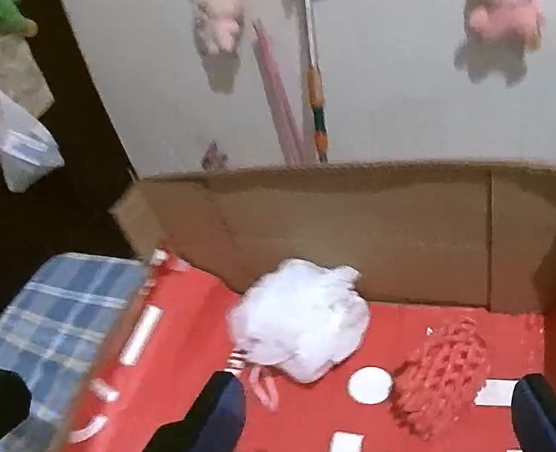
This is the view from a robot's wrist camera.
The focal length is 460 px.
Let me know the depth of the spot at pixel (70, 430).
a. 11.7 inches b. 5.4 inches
a. 11.7 inches
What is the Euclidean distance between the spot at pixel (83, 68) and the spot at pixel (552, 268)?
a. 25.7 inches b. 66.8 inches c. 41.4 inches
b. 66.8 inches
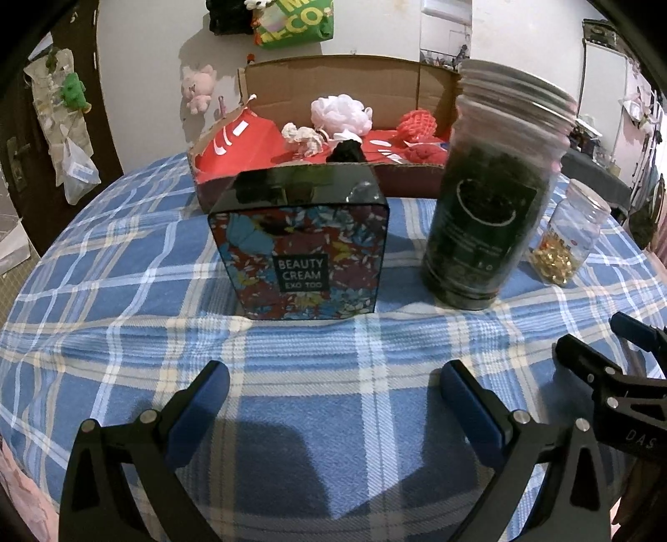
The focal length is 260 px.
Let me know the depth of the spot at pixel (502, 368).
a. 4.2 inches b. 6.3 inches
a. 4.2 inches
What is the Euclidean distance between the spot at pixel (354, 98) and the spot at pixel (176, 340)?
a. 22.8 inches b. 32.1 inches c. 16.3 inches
c. 16.3 inches
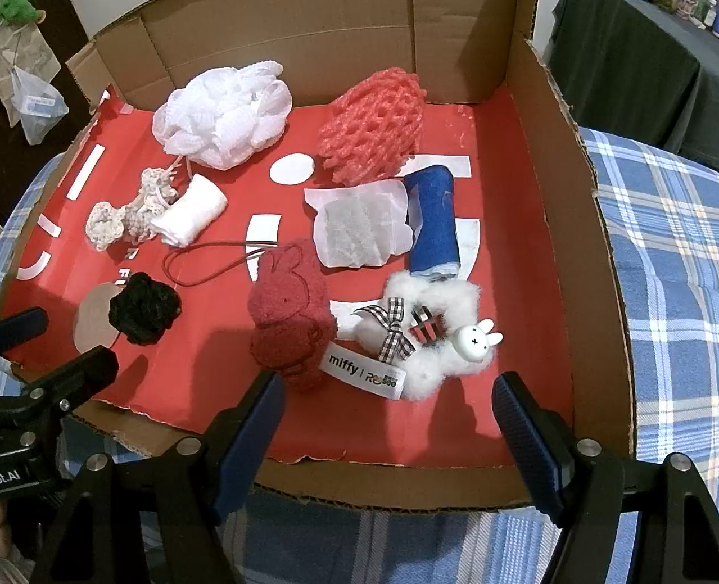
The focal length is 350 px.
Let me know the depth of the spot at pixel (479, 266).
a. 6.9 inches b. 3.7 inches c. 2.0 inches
a. 6.9 inches
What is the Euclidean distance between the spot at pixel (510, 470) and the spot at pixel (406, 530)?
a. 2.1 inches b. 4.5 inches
a. 2.1 inches
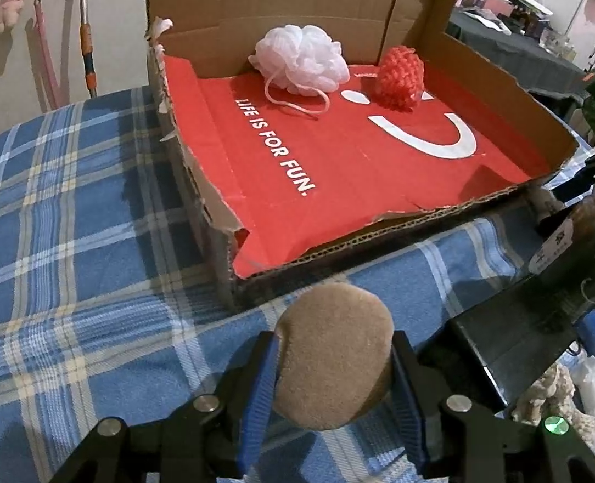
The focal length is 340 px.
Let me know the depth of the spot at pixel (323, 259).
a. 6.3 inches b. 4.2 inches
a. 6.3 inches
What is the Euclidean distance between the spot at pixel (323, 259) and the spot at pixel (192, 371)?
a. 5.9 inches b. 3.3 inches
b. 3.3 inches
